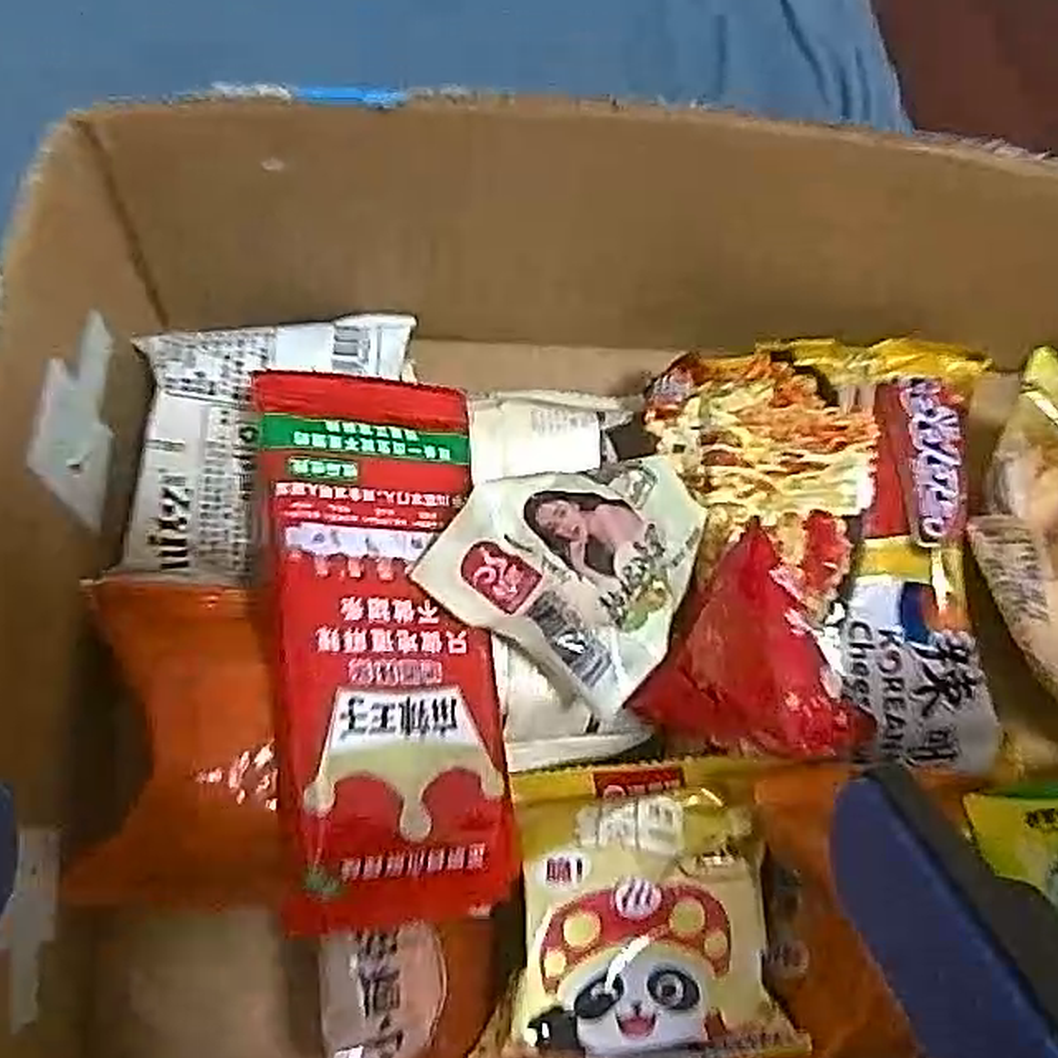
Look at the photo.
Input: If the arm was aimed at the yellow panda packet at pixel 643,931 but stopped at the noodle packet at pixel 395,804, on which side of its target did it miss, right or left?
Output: left
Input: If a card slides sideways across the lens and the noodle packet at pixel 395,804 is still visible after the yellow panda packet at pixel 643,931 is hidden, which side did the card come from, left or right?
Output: right
